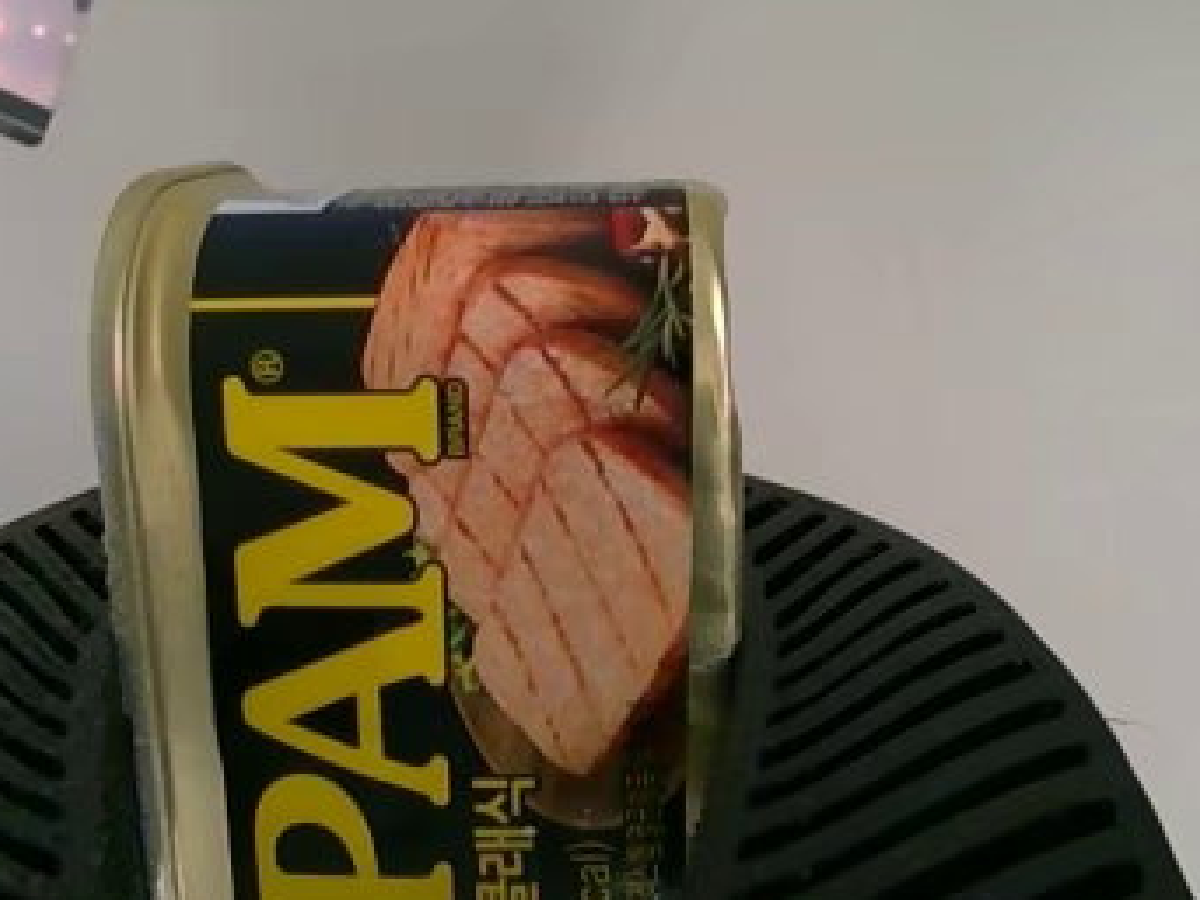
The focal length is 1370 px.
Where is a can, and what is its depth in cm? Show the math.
Location: (421, 428)
Opposite edges: (126, 686), (734, 649)
Apparent size = √((734 − 126)² + (686 − 649)²) = 609 px
Real size ≈ 4.7 cm
Depth = focal length × real size / apparent size = 1370 × 4.7 / 609 = 10.6 cm
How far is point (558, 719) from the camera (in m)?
0.106
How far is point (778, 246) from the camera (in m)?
0.255
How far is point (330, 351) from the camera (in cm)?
10.3
